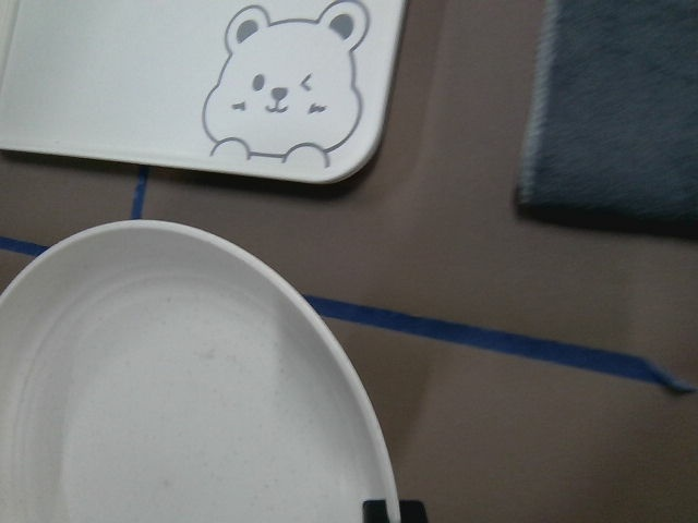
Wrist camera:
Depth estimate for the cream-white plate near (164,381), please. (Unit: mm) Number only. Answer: 197
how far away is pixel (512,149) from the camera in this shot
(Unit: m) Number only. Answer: 0.233
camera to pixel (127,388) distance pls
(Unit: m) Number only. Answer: 0.203
